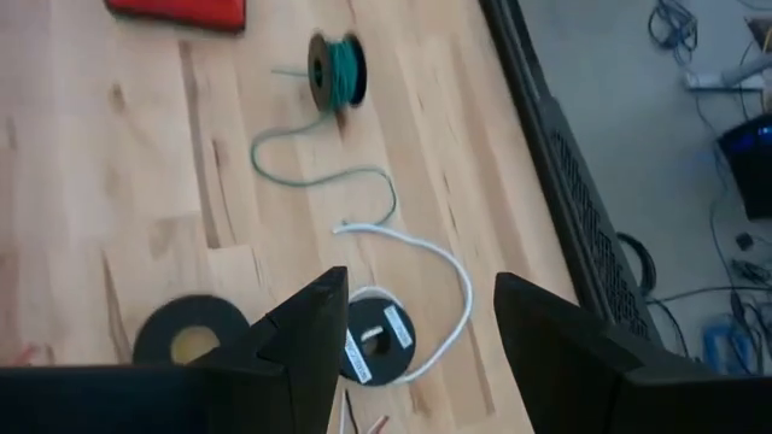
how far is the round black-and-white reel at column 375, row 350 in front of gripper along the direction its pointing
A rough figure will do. I'd say 15 cm.
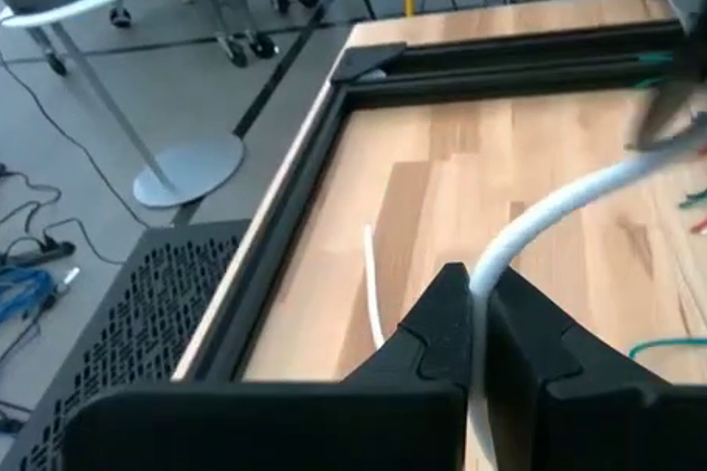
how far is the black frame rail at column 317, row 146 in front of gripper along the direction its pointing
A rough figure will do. I'd say 27 cm.
